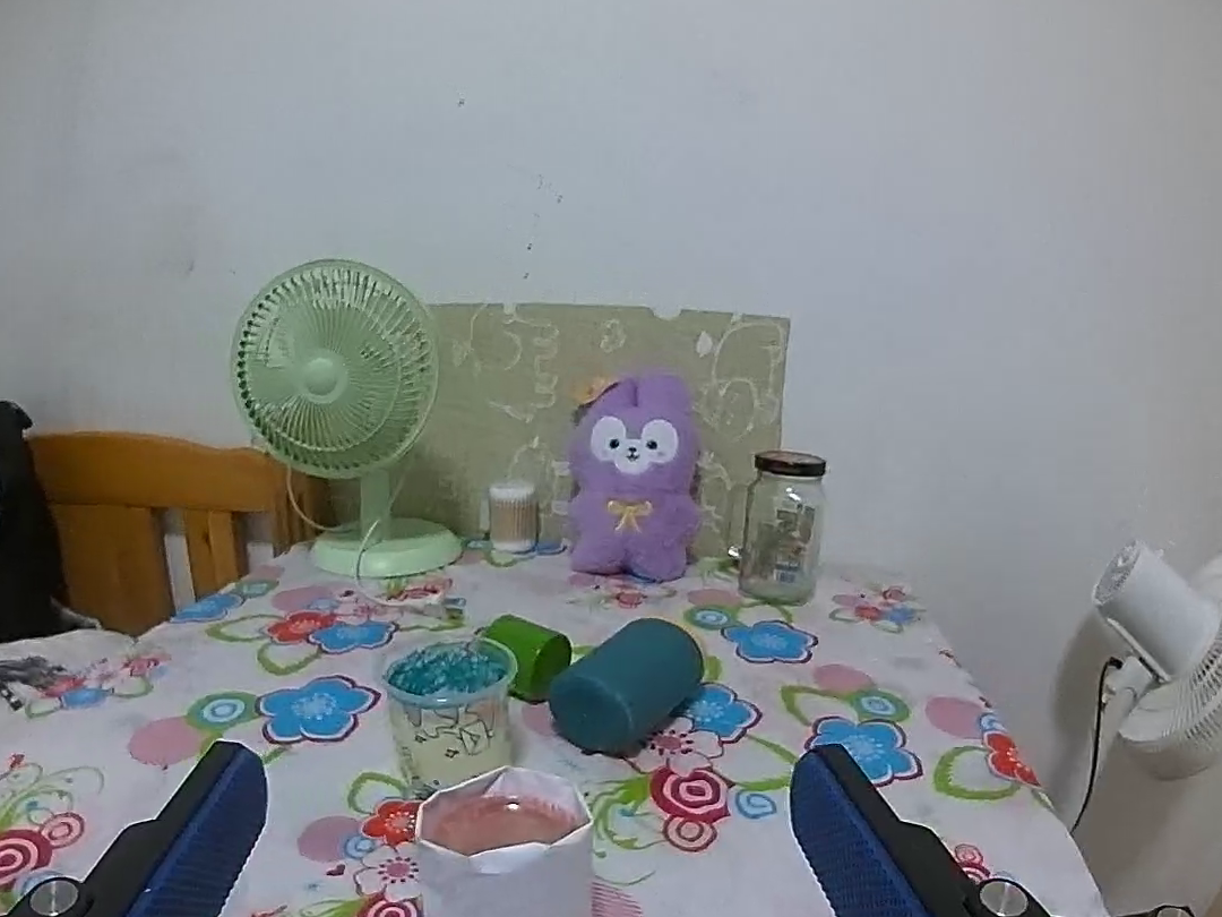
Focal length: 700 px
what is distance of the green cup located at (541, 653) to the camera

That's 18.3 inches.

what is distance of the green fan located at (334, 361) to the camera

That's 24.4 inches.

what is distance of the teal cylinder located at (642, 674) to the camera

That's 16.5 inches.

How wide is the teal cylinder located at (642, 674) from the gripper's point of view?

Probably around 2.4 inches.

